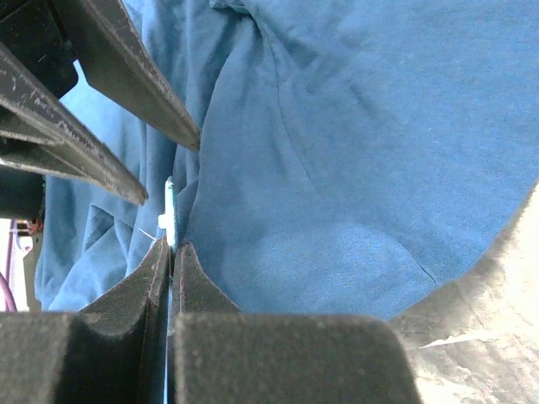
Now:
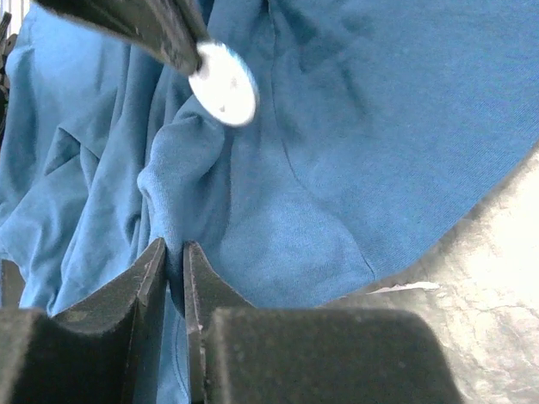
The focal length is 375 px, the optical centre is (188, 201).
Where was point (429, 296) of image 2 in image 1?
[489, 347]
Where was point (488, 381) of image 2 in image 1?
out of view
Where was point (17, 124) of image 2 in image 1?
[56, 201]
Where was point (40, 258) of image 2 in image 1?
hidden
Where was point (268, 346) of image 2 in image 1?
on the gripper
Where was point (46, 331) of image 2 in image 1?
on the gripper
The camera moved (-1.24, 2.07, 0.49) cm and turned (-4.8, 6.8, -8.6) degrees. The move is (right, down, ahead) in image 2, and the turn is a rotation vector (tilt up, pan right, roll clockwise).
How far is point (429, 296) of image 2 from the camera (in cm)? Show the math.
Same point in image 1: (489, 347)
Lens distortion: small
With the camera's turn undone = (489, 347) rotated by (4.8, -6.8, 8.6) degrees = (395, 338)
Shift in y = 338 - 296 = 42 px
Pixels from centre = 338 - 201 = 137 px
Depth = (focal length * move down - pixels from centre * move ahead) / shift = (375 * 2.07 - 137 * 0.49) / 42 = (776.25 - 67.13) / 42 = 709.12 / 42 = 16.9 cm
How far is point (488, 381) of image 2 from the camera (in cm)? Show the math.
Same point in image 1: out of view, so can't triangulate
Estimated depth ~ 15.0 cm
